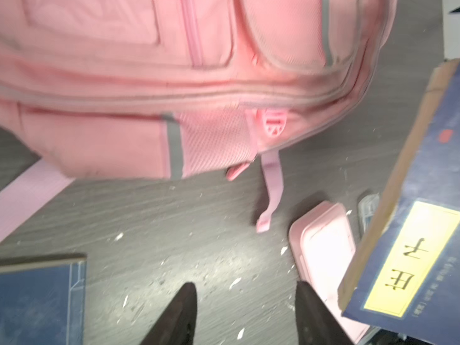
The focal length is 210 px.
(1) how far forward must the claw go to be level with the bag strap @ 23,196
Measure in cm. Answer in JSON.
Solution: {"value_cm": 7.8}
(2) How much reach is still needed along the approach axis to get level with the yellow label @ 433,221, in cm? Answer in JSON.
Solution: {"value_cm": 4.7}
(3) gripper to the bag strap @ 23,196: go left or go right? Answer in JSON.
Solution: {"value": "left"}
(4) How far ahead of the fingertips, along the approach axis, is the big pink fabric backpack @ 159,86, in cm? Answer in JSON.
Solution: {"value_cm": 10.9}
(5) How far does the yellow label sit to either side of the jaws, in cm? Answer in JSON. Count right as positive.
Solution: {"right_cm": 12.4}
